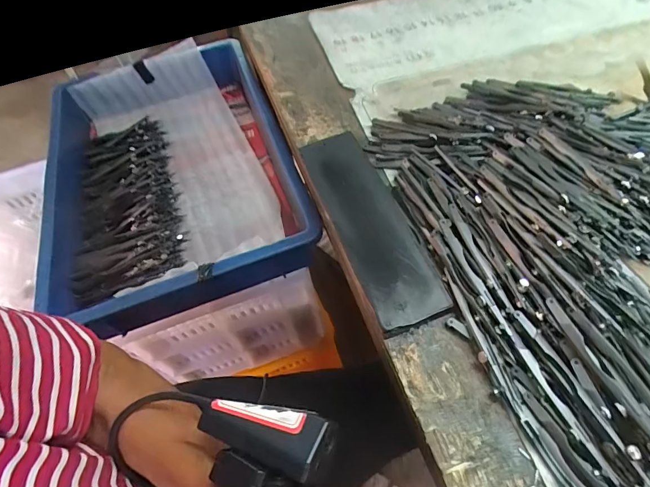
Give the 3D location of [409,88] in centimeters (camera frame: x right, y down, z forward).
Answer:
(9.9, -18.0, 45.8)

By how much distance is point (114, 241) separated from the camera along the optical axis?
1.518 feet

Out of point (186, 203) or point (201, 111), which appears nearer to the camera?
point (186, 203)

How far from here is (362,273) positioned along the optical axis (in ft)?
1.070

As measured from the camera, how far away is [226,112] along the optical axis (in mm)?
601

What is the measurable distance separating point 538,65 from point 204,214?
449 mm

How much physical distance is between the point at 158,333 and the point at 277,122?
0.301m

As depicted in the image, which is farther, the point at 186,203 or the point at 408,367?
the point at 186,203

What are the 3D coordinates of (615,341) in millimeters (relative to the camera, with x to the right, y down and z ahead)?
(187, 63, 253)

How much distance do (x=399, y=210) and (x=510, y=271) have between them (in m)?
0.111

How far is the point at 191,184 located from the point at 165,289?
0.215m

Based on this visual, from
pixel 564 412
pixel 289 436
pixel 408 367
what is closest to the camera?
pixel 289 436

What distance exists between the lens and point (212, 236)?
19.45 inches

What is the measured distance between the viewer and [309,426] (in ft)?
0.670

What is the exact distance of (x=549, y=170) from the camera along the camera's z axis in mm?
317

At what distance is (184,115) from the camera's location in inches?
23.57

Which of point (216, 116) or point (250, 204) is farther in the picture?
point (216, 116)

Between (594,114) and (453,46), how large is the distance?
0.184 meters

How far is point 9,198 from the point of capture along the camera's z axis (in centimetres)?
62.7

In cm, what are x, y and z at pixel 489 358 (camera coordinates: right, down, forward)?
(11.3, 7.9, 27.3)

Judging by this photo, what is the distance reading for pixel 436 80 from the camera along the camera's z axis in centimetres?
46.2

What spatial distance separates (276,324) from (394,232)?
32.3 centimetres

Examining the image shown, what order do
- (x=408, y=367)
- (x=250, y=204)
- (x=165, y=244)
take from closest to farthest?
(x=408, y=367) < (x=165, y=244) < (x=250, y=204)
